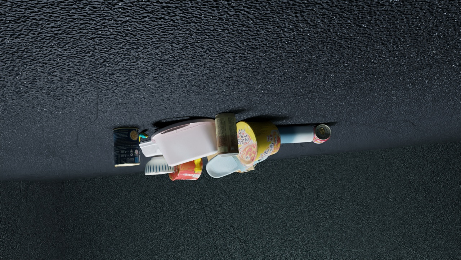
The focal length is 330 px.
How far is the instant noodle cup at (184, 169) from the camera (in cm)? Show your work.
Edges: (168, 176), (202, 166)
True size ≈ 15.3 cm
Apparent size = sqrt((202 - 168)^2 + (176 - 166)^2) = 35 px
Distance = focal length * true size / apparent size = 330 * 15.3 / 35 = 144.3 cm
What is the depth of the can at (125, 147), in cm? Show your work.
Edges: (126, 127), (126, 166)
True size ≈ 11.7 cm
Apparent size = 166 - 127 = 39 px
Distance = focal length * true size / apparent size = 330 * 11.7 / 39 = 99.0 cm
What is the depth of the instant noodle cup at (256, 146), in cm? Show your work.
Edges: (247, 122), (247, 166)
True size ≈ 14.2 cm
Apparent size = 166 - 122 = 44 px
Distance = focal length * true size / apparent size = 330 * 14.2 / 44 = 106.5 cm
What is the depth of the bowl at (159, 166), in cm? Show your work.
Edges: (144, 169), (173, 167)
True size ≈ 11.9 cm
Apparent size = sqrt((173 - 144)^2 + (169 - 167)^2) = 29 px
Distance = focal length * true size / apparent size = 330 * 11.9 / 29 = 135.4 cm
